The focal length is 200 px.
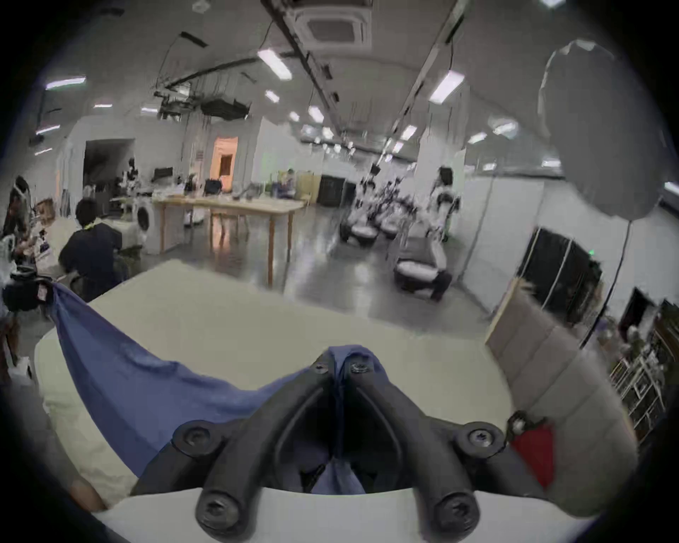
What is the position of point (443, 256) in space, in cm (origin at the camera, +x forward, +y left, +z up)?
(220.0, -124.4, 18.7)

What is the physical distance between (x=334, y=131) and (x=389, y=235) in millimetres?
5374

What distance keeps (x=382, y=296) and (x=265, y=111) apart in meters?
8.585

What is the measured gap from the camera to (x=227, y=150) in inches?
220.41

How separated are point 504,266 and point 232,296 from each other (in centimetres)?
282.2

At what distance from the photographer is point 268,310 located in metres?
0.855

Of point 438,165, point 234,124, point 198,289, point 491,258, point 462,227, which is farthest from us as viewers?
point 234,124

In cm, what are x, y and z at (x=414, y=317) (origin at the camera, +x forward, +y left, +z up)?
(189.2, -74.9, -45.8)

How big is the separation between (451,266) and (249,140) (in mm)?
6987

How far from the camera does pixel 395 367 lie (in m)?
0.684

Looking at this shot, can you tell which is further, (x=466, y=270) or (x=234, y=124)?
(x=234, y=124)

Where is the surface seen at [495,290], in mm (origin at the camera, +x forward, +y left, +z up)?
(2073, -2018, -241)

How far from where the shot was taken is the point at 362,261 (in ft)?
10.175

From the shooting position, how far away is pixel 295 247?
10.236 feet

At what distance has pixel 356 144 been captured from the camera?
23.399 feet

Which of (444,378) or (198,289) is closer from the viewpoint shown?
(444,378)

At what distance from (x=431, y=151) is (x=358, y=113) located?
4089mm

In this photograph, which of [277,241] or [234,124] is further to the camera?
[234,124]

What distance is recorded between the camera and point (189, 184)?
9.245 ft

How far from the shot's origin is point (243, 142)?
5.429 m

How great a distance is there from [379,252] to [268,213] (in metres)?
2.492

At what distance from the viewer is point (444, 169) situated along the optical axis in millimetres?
1901

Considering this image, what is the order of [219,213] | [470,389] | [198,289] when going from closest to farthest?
[470,389], [198,289], [219,213]
